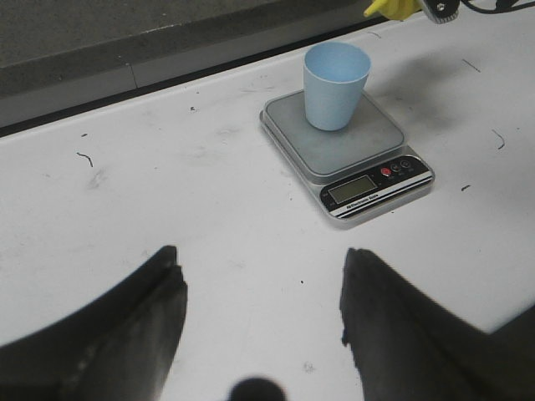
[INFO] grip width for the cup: 6.8 cm
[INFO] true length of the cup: 10.0 cm
